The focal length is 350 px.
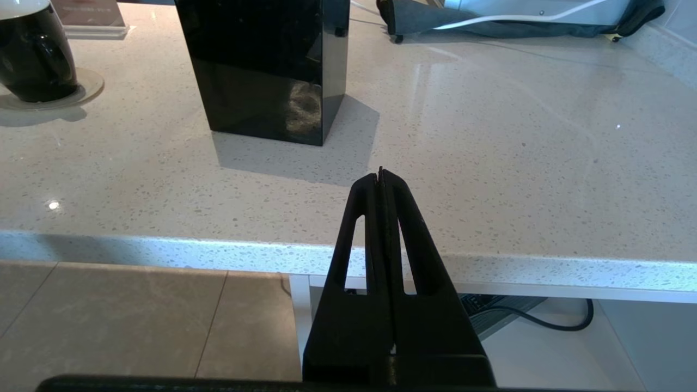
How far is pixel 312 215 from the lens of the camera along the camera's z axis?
305mm

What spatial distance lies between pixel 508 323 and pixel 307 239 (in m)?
1.006

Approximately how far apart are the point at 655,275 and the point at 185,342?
113.1 centimetres

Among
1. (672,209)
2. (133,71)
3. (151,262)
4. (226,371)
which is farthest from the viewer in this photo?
(226,371)

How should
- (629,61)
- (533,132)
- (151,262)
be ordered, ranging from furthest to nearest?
(629,61) → (533,132) → (151,262)

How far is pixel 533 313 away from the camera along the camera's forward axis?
42.83 inches

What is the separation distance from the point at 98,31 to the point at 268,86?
17.57 inches

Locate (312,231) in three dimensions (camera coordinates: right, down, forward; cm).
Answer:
(-3.2, 2.8, 29.3)

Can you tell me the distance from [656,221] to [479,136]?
7.18 inches

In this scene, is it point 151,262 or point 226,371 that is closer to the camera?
point 151,262

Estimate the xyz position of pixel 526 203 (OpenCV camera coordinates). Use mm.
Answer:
(166, 6, 332)

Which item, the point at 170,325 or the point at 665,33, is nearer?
the point at 665,33

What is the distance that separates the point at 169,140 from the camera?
1.224 ft

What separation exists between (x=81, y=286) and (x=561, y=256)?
140.5 cm

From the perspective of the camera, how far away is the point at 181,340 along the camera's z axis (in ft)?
3.468

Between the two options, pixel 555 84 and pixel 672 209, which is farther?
pixel 555 84

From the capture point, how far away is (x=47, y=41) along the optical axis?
382 millimetres

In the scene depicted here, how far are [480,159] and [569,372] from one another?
94.1 cm

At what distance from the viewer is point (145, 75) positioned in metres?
0.477

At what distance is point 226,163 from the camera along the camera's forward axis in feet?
1.147

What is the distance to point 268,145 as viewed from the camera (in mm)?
374

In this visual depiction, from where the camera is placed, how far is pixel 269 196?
1.047 ft

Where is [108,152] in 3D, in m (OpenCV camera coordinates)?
(-0.247, -0.046, 0.356)
